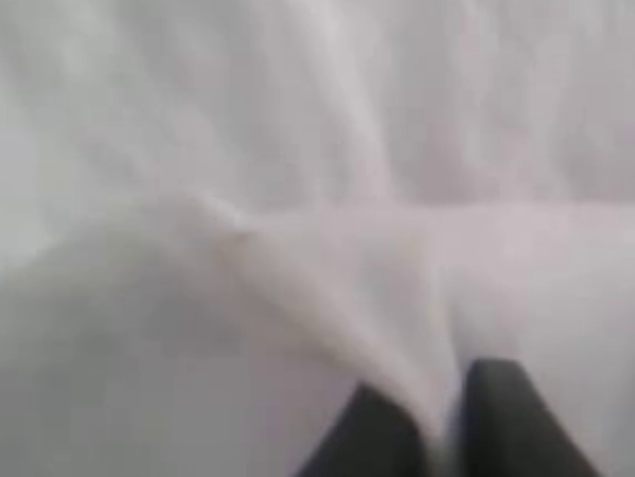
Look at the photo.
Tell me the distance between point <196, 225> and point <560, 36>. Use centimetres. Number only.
7.6
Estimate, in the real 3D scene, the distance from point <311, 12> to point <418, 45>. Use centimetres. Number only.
2.0
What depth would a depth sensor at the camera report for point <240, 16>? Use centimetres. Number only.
17.7
